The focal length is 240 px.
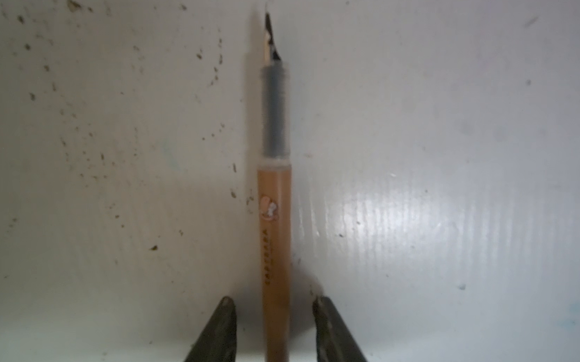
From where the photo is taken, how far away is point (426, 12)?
76 millimetres

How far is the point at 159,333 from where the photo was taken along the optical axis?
0.324 ft

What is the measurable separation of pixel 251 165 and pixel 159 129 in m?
0.034

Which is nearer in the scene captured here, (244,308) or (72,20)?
(72,20)

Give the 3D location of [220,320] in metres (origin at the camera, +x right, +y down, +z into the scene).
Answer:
(-0.023, 0.043, 0.077)

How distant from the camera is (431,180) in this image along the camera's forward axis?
8.8 cm

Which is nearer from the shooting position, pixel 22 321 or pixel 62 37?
pixel 62 37

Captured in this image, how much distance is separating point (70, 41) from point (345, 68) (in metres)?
0.091

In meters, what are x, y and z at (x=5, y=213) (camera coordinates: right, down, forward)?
(-0.109, 0.012, 0.084)

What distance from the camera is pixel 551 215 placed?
93mm

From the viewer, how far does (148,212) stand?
0.087m

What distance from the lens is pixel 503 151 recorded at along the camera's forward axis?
0.283 ft

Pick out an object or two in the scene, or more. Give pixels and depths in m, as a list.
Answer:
- tan-brown pen (274, 241): 0.081 m

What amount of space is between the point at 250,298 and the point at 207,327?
2.5cm

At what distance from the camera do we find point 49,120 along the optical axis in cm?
7.8

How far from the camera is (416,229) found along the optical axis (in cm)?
9.2

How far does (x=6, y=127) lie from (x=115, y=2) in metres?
0.057
